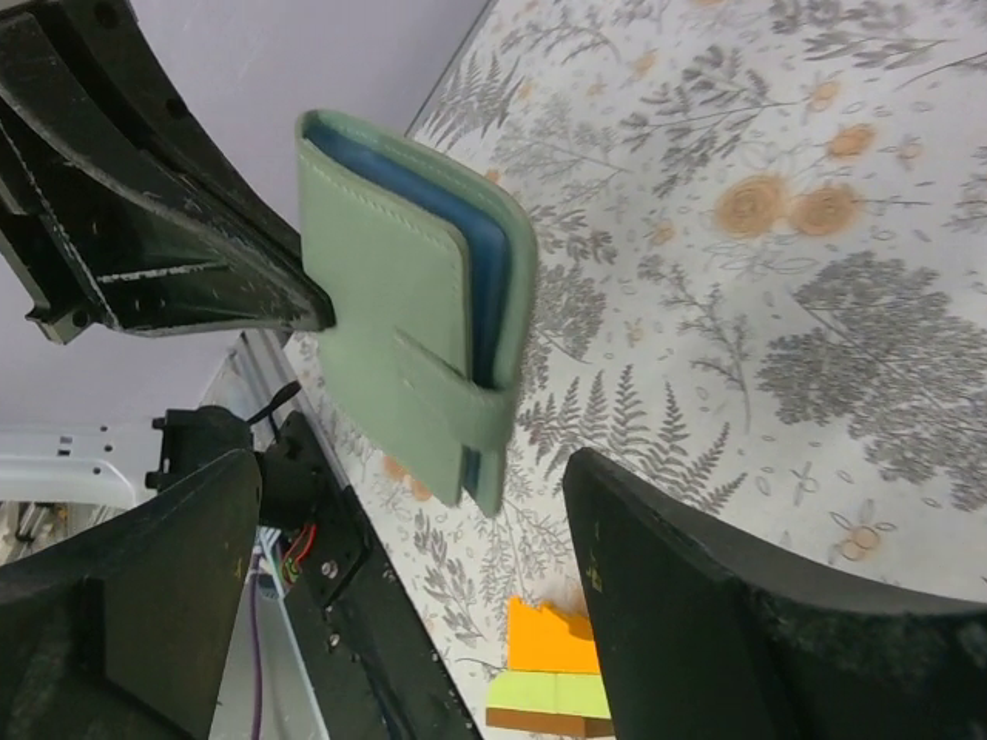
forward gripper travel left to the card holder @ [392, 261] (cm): 4.5
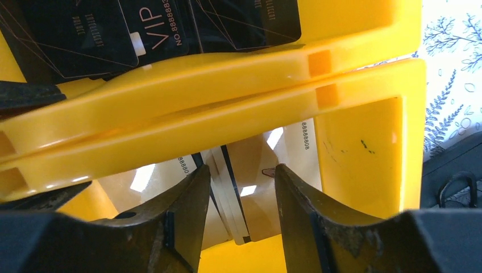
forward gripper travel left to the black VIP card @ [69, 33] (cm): 3.0
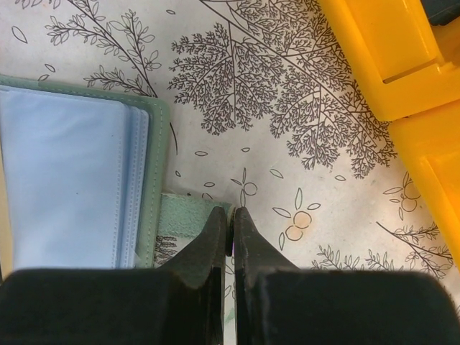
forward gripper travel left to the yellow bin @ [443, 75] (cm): 1.0
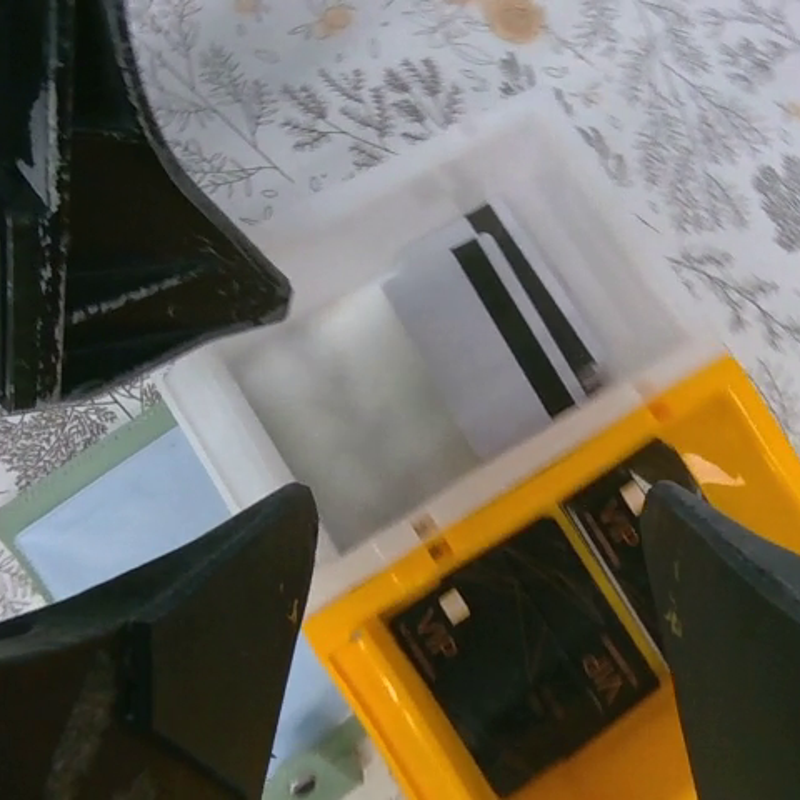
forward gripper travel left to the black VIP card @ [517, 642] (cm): 3.4
